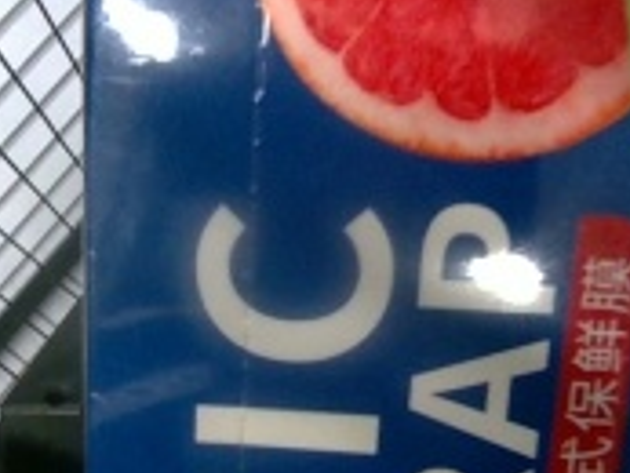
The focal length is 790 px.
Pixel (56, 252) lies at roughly 21 centimeters from the camera.
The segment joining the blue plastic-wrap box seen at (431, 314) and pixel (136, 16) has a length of 3 centimeters.
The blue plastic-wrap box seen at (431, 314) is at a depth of 5 centimeters.
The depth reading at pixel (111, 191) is 5 centimeters.
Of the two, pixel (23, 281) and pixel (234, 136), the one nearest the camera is pixel (234, 136).
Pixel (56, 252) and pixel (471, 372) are 18 centimeters apart.
